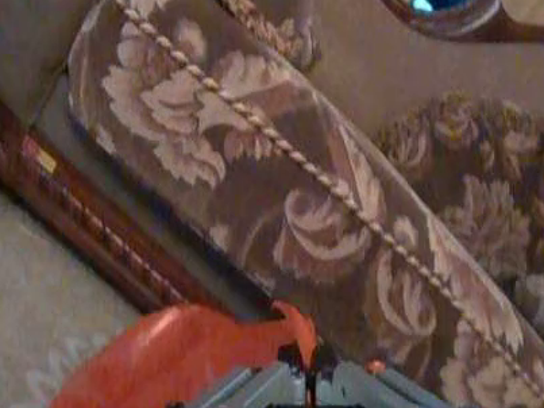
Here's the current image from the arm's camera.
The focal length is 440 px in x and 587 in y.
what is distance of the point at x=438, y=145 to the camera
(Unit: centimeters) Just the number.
124.6

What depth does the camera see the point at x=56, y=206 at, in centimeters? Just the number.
73.1

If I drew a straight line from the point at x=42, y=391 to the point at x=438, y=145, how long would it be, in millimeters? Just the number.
1064

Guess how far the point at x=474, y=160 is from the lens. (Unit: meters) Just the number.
1.252

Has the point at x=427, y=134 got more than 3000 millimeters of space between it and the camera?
no

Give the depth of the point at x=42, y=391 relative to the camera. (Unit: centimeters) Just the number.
63.7

